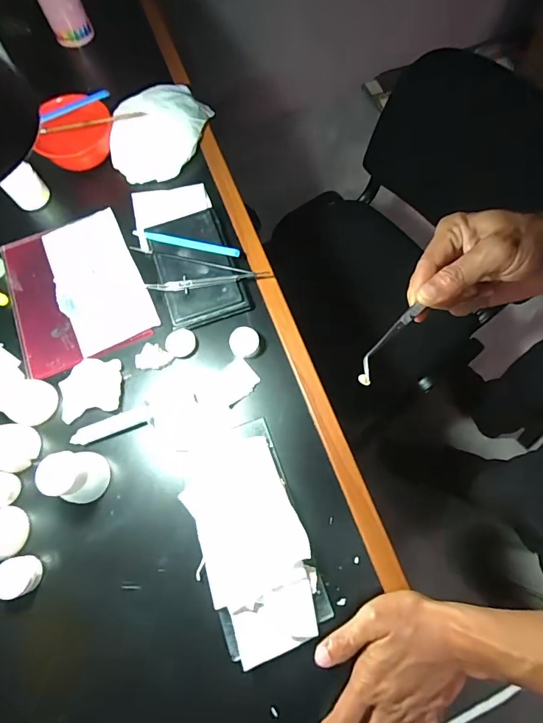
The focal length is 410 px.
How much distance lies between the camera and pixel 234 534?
1.388ft

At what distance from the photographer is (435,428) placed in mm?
1218

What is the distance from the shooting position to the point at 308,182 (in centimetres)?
173.3

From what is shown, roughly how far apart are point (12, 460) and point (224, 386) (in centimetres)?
23.2

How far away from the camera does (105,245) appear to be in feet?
1.72

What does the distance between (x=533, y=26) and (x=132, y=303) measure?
1.77m

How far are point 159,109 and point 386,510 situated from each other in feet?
3.58

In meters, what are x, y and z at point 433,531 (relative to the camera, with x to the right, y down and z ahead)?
(0.441, 0.458, 1.131)

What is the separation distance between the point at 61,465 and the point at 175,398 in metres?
0.13

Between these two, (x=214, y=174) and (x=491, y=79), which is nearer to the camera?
(x=214, y=174)

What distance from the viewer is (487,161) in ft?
2.77

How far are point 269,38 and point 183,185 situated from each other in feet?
4.44

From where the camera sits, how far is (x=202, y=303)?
48.8 cm

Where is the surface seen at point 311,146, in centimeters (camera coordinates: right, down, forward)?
(17.4, -94.1, 173.0)

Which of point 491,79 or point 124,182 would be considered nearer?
point 124,182

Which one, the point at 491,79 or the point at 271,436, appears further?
the point at 491,79

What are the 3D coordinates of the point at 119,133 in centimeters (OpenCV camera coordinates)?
(-21.1, -31.8, 55.8)

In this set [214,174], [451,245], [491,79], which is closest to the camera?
[451,245]

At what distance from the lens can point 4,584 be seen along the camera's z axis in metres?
0.40

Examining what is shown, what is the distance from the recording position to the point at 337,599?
408mm

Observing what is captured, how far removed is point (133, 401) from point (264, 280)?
213mm

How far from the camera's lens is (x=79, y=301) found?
1.639ft

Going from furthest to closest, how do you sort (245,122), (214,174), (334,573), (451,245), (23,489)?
(245,122)
(214,174)
(23,489)
(334,573)
(451,245)
